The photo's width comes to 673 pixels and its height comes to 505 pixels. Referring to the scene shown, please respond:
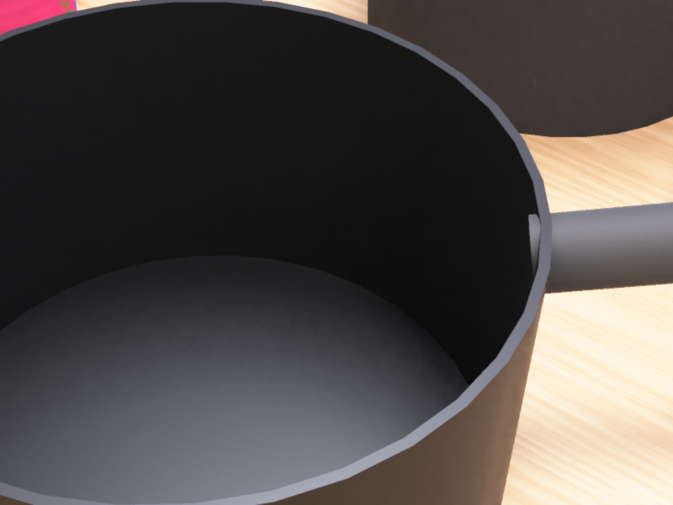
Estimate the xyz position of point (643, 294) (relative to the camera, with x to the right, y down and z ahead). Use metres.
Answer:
(0.114, 0.015, 0.505)

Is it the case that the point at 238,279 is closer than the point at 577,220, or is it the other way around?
the point at 577,220

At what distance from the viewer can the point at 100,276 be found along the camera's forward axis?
0.50 metres

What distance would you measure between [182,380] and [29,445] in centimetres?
5.6

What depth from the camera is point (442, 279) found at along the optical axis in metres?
0.46

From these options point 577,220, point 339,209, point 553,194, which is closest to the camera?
point 577,220

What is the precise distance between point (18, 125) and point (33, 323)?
8.0cm

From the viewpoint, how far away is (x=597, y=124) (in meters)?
0.57

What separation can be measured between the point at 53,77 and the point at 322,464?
153mm

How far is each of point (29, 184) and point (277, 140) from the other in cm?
8.6

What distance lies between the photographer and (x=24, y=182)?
458 millimetres

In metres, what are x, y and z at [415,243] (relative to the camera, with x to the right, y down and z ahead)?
(0.027, -0.003, 0.466)

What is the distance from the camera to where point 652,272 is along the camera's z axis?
0.36 meters

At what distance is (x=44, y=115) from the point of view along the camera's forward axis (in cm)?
44.7

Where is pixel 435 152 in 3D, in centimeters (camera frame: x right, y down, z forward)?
(3.1, -3.2, 43.4)

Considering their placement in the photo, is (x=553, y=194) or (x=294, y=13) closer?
(x=294, y=13)

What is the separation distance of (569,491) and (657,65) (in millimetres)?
196

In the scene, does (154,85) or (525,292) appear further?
(154,85)

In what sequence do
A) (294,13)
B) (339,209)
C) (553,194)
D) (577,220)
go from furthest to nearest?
(553,194) → (339,209) → (294,13) → (577,220)

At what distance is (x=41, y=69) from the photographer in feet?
1.43

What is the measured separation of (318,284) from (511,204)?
121 millimetres

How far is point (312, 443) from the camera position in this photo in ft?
1.48

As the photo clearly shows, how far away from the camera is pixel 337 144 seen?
46.3 cm
